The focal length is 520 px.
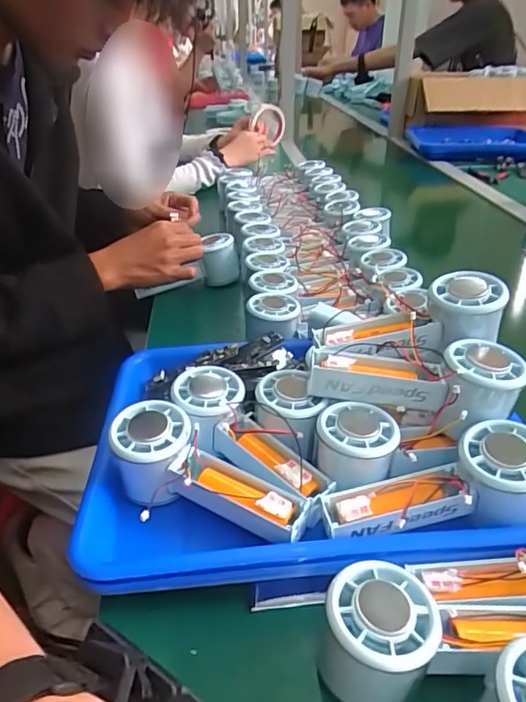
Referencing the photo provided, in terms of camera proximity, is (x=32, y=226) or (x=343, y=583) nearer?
(x=343, y=583)

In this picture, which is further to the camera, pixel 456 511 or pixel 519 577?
pixel 456 511

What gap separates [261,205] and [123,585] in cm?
69.2

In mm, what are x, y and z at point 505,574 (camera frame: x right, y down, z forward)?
(143, 132, 306)

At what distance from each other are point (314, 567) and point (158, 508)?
128mm

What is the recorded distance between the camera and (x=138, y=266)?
2.152 feet

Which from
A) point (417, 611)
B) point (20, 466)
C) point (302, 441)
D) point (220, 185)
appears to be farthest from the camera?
point (220, 185)

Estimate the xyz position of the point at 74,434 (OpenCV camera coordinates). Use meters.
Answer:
(-0.231, 0.102, 0.634)

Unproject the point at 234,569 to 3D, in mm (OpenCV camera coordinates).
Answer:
(-17, 135, 320)

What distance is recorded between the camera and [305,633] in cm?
32.1

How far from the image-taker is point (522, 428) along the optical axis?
0.345 meters

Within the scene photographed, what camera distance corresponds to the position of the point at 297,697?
29.0 cm

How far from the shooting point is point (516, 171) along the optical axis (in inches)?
46.25

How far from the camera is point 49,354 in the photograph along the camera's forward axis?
0.623 meters

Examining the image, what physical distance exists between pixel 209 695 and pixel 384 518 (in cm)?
14.5

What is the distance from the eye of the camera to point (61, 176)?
851 mm

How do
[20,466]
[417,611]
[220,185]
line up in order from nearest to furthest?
[417,611] → [20,466] → [220,185]

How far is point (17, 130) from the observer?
2.203ft

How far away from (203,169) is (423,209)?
1.090m

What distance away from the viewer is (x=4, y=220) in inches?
23.38

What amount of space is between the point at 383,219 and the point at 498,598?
59.0 cm

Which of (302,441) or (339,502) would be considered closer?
(339,502)

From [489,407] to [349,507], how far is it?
4.77 inches
